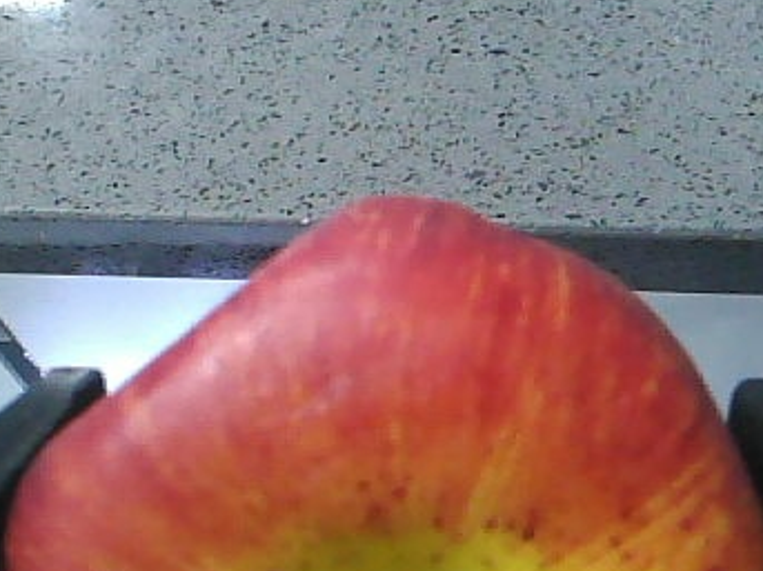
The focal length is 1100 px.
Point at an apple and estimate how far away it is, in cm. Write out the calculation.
Location: (430, 496)
Edges: (30, 472), (744, 472)
Size in pixels = 744 - 30 = 714 px
True size ≈ 5.8 cm
Depth = focal length × true size / size in pixels = 1100 × 5.8 / 714 = 8.9 cm
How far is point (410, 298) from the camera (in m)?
0.09
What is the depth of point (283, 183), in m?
0.33
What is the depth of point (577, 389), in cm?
8.7
